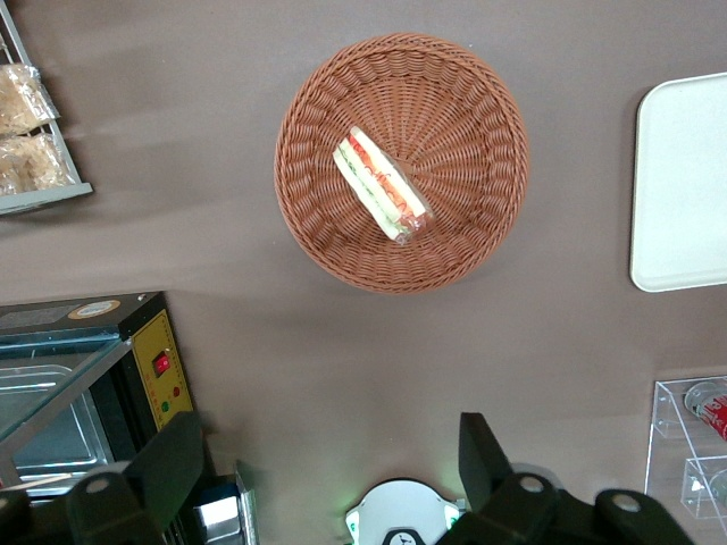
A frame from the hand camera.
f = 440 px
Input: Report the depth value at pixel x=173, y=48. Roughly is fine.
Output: 523 mm
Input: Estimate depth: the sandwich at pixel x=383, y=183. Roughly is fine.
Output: 473 mm
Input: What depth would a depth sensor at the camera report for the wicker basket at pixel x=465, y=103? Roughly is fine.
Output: 520 mm
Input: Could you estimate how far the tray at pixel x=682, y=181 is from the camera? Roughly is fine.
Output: 552 mm
